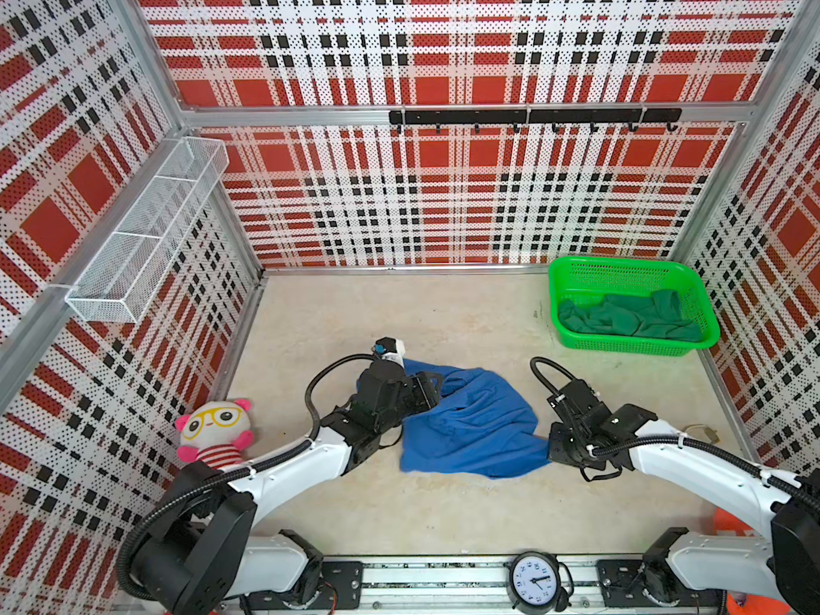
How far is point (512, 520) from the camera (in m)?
0.820
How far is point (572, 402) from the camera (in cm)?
67.6
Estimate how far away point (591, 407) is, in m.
0.676
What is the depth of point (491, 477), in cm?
85.5
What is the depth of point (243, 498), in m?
0.446
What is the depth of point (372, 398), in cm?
65.7
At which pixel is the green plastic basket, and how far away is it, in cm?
(571, 279), 114.5 cm
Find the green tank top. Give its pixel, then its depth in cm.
(657, 315), 110.9 cm
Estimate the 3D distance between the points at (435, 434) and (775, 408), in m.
0.697
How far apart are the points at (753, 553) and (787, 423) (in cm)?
47.2
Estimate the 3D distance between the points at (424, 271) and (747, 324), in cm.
83.8
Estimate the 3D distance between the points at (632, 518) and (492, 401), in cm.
34.0
